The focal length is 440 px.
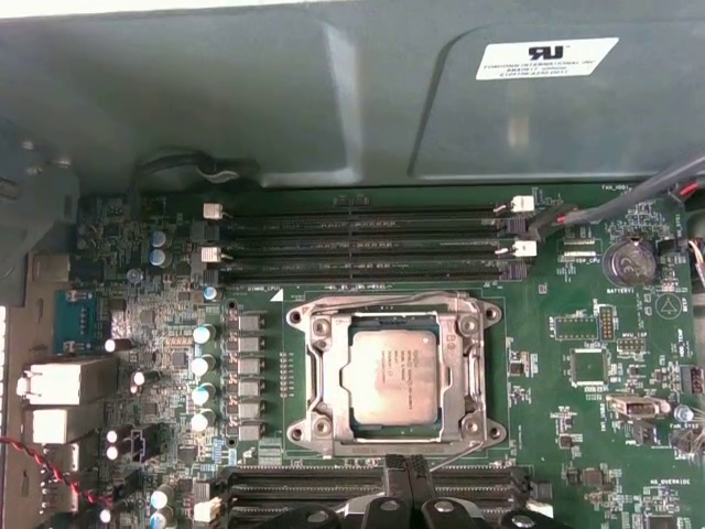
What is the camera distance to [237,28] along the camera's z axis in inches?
3.88

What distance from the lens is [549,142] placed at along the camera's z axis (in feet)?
0.544

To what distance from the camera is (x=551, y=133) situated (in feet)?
0.515

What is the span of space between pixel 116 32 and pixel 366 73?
61 mm

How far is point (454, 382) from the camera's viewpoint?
0.200 metres

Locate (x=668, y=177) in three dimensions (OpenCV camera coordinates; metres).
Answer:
(0.102, -0.030, 0.139)

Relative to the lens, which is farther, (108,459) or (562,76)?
(108,459)

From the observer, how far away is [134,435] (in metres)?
0.200

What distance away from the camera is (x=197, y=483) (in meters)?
0.192

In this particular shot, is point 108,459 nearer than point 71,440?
No

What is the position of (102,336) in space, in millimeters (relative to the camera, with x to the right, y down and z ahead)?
(-125, 33, 216)

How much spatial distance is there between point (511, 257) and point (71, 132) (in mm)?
186

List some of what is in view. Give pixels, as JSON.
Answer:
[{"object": "thin wire lever", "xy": [462, 452]}]

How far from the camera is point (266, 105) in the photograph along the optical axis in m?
0.140

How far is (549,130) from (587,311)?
0.098m

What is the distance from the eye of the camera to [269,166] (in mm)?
201

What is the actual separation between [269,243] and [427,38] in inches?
5.33

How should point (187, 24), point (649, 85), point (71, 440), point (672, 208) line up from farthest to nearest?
point (672, 208) > point (71, 440) > point (649, 85) > point (187, 24)
